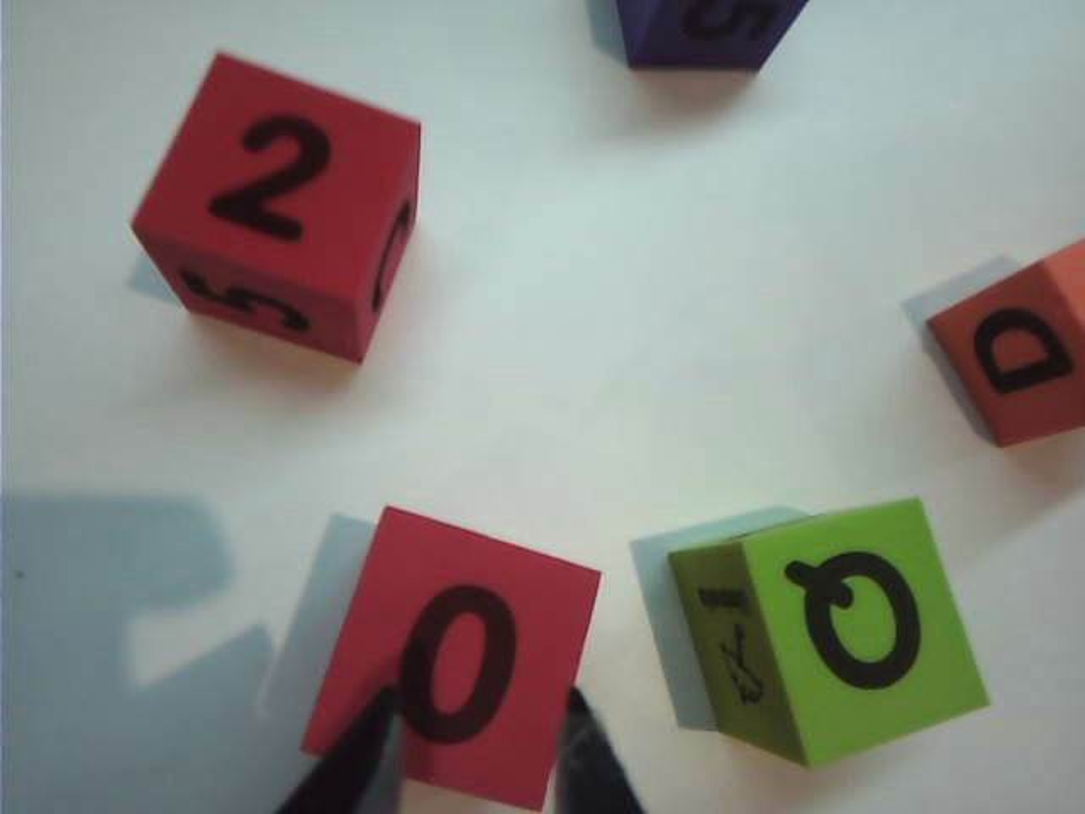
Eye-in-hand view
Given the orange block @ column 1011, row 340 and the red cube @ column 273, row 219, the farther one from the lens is the orange block.
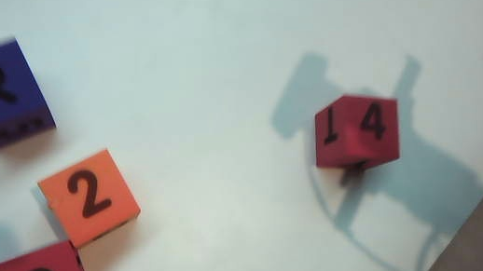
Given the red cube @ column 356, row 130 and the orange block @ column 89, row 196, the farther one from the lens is the red cube.
